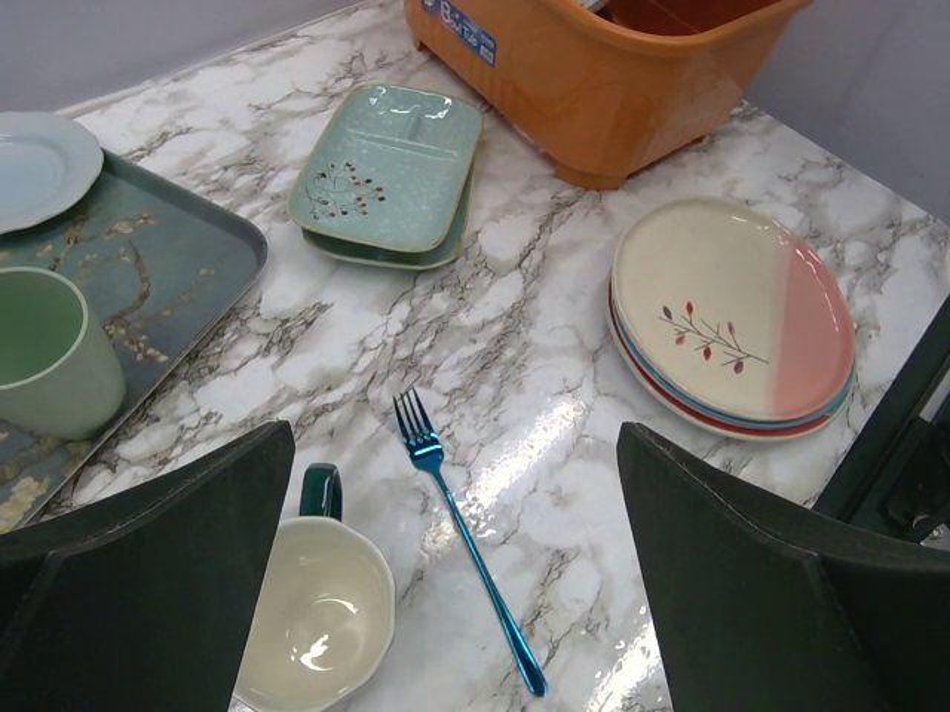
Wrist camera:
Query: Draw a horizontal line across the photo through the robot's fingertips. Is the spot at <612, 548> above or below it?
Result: below
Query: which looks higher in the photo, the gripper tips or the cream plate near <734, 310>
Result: the cream plate near <734, 310>
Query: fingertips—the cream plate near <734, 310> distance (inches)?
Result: 15.3 in
